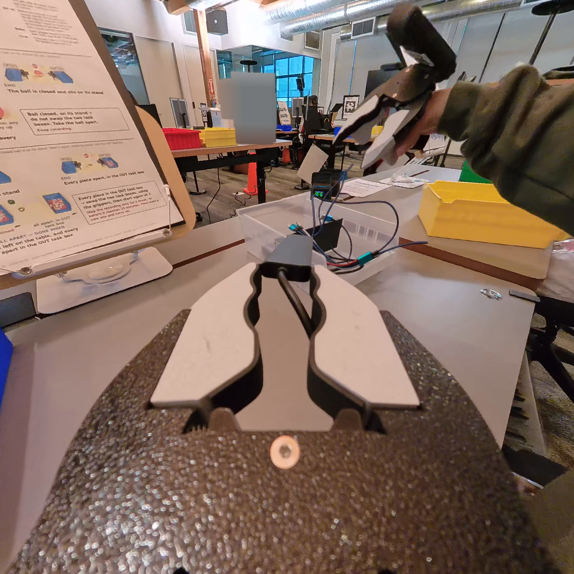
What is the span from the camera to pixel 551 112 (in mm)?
285

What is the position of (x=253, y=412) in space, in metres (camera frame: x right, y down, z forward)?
(-0.039, 0.145, 0.277)

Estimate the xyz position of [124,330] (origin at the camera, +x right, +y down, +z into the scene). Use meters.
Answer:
(-0.257, 0.069, 0.380)

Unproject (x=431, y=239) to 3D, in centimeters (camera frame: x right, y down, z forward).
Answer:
(38.0, -12.6, 63.1)

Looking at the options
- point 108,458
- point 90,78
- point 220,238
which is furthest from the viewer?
point 220,238

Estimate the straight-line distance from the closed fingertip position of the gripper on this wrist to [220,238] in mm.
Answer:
565

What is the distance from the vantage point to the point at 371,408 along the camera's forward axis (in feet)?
0.202

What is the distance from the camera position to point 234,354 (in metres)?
0.075

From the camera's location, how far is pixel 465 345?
35.9 centimetres

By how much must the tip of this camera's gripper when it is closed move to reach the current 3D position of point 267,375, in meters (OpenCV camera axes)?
(-0.025, 0.127, 0.174)

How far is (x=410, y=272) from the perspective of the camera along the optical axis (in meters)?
0.526

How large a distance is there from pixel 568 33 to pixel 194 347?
26.605 ft

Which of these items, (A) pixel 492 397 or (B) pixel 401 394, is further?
(A) pixel 492 397

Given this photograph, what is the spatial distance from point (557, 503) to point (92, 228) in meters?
0.635

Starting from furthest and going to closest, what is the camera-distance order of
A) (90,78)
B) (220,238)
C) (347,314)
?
(220,238) > (90,78) > (347,314)

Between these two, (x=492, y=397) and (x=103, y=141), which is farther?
(x=103, y=141)

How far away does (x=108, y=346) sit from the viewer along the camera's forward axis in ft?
1.165

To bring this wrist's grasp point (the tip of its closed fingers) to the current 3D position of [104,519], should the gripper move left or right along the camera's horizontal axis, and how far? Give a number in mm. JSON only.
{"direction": "left", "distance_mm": 30}

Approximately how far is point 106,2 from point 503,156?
8333 millimetres

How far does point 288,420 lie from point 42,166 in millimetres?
482

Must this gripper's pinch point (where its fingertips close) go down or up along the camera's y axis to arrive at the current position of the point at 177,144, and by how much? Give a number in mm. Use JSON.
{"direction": "up", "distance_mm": 946}

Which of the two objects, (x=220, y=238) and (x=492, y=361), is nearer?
(x=492, y=361)

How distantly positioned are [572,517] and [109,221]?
0.627 m

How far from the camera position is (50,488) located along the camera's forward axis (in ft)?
0.701

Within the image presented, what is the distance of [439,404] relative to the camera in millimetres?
61

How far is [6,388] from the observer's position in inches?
11.75

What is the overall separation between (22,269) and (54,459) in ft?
0.799
